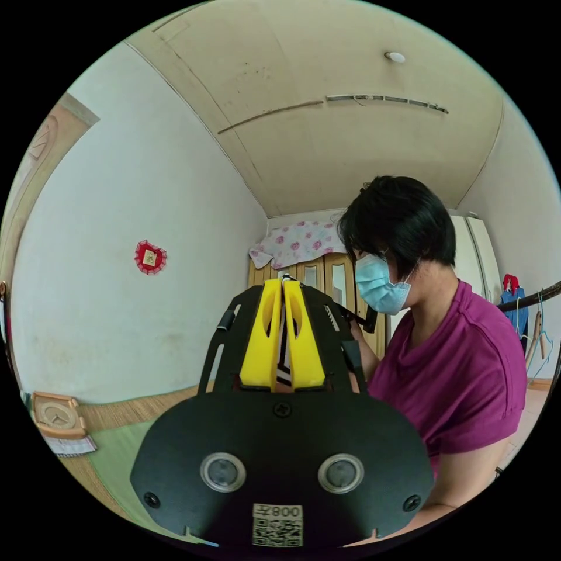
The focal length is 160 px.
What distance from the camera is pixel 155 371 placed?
1416 mm
